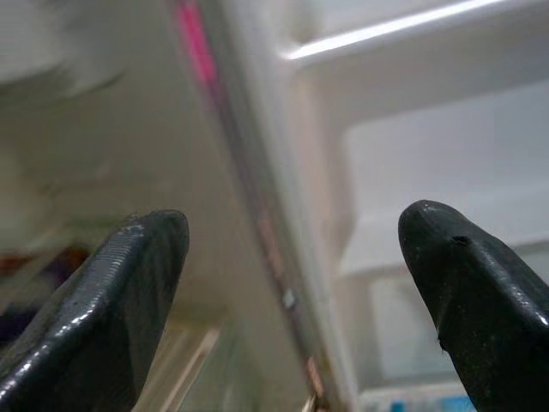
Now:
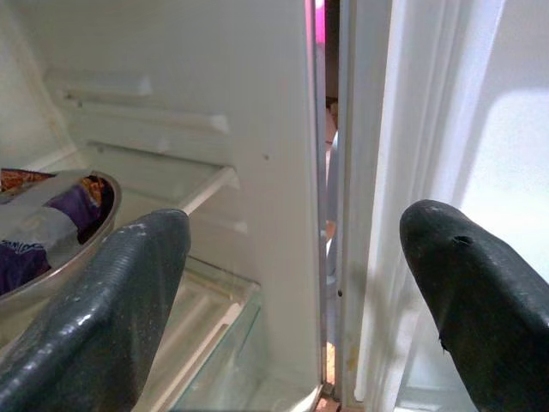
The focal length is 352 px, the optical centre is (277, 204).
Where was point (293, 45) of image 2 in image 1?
[183, 119]
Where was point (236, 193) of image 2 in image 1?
hidden
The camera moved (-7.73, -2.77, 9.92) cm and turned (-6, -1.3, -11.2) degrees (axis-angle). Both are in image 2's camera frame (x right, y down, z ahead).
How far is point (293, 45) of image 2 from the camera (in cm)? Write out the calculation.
Match in image 1: (183, 119)
Lens distortion: small
Without the rotation = (183, 119) rotated by (6, 1.3, 11.2) degrees = (211, 63)
Shift in x = 211 - 293 = -82 px
Pixels from centre = 211 - 277 = -66 px
Depth = (focal length · move right - pixels from centre · move ahead) / shift = (352 · (-7.73) - (-66) · 9.92) / (-82) = (-2720.96 - (-654.72)) / (-82) = -2066.24 / (-82) = 25.2 cm
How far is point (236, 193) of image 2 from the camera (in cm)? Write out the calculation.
Match in image 1: hidden, so can't triangulate
Estimated depth ≈ 37.1 cm
